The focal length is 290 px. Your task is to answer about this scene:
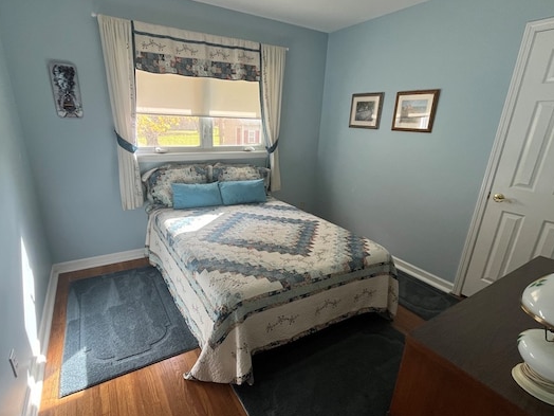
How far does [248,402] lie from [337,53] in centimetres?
361

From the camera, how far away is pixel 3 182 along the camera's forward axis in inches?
60.6

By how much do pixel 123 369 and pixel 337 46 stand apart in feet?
12.4

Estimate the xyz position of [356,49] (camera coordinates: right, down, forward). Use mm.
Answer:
(870, -1742, 3279)

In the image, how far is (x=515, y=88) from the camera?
2180 millimetres

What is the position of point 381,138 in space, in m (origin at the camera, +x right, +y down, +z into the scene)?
(1.10, -0.74, 3.14)

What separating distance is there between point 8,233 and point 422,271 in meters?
3.27

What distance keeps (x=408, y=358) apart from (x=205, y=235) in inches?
61.1

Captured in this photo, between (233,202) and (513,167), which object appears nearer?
(513,167)

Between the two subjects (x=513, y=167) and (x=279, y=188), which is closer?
(x=513, y=167)

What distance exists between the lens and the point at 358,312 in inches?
81.4

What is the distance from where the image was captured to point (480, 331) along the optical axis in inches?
41.1

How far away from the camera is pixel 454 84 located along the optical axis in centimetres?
252

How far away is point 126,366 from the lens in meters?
1.67

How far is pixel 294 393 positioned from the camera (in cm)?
158

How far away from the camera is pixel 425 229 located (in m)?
2.86

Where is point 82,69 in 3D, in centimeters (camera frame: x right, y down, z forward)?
(-164, -116, 238)

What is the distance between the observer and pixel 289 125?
3.64 m

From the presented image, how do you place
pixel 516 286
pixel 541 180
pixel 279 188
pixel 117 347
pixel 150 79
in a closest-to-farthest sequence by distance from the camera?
pixel 516 286 → pixel 117 347 → pixel 541 180 → pixel 150 79 → pixel 279 188

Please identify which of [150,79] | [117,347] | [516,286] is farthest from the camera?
[150,79]

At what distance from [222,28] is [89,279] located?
2751 mm

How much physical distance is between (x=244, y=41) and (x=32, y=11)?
176 centimetres

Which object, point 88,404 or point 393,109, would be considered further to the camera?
point 393,109
